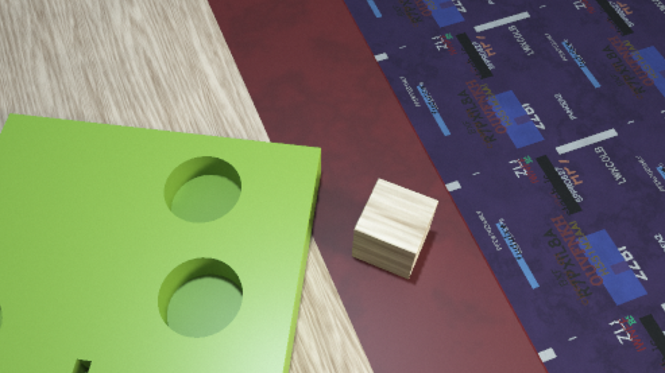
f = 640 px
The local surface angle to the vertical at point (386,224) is 90 deg.
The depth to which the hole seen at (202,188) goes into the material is 2 cm.
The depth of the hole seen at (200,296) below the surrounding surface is 2 cm.
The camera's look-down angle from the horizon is 59 deg.
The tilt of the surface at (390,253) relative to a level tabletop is 90 deg.
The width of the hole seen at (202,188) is 4 cm.
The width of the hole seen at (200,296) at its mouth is 4 cm.
